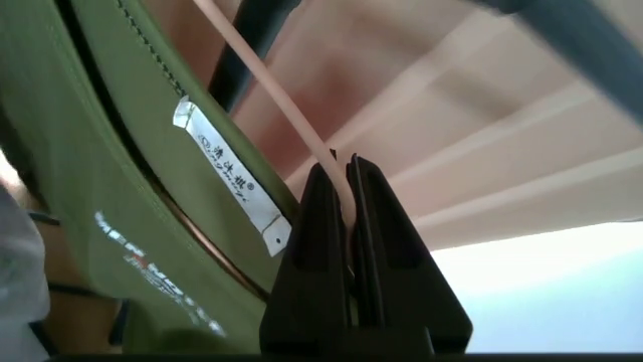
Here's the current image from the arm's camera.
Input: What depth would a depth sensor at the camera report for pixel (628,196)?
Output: ~595mm.
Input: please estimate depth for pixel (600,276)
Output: ~681mm.
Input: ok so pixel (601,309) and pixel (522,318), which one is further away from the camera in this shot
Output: Pixel (522,318).
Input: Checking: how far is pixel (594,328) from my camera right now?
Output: ~668mm.
